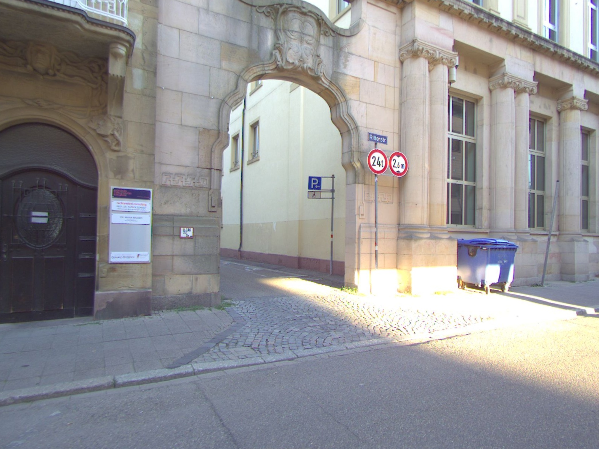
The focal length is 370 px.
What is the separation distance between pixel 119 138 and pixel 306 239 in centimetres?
818

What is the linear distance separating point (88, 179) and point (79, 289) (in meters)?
1.71

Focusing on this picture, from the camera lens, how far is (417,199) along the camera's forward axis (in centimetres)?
922

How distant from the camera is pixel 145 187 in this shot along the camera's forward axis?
6100 millimetres

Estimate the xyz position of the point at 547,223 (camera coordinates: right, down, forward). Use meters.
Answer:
(7.20, -0.03, 11.02)

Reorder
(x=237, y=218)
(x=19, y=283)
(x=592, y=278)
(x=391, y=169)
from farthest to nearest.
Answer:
(x=237, y=218) → (x=592, y=278) → (x=391, y=169) → (x=19, y=283)

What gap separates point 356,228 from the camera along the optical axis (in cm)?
886

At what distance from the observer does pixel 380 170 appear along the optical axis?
8.91 meters

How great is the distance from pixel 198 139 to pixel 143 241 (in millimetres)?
2134

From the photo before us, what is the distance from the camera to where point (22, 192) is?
554cm

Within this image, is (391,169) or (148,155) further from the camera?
(391,169)

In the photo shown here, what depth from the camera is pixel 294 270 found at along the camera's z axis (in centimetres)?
1245

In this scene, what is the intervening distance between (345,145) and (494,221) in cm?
542

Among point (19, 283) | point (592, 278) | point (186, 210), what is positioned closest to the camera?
point (19, 283)

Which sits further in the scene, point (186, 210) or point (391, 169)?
point (391, 169)

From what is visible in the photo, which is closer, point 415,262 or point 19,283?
point 19,283

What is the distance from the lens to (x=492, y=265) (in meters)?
9.62

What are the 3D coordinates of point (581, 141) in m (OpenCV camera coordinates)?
(11.03, -3.12, 14.91)

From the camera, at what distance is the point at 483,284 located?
31.2ft

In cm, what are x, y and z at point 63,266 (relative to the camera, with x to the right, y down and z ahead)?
(-380, 65, 582)

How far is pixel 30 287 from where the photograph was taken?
5.59m

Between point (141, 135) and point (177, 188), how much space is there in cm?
110

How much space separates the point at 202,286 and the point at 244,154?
1261cm
